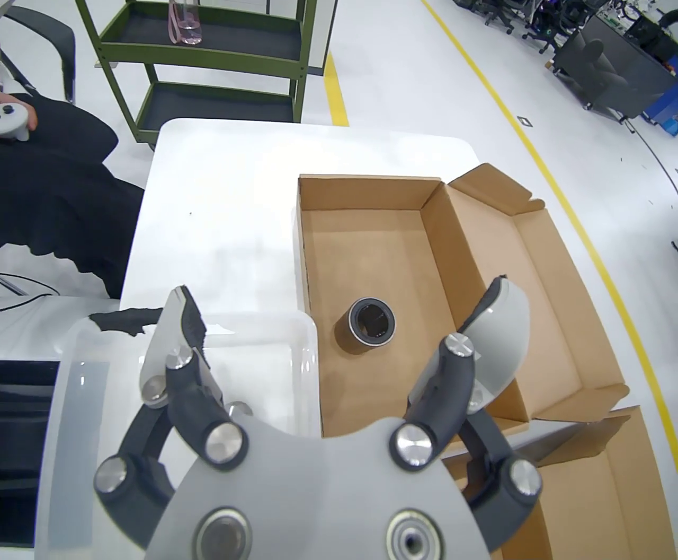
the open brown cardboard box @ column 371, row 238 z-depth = 375 millimeters
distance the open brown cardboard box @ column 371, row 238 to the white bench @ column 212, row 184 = 252 millimeters
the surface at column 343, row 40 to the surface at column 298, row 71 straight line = 1422 millimeters
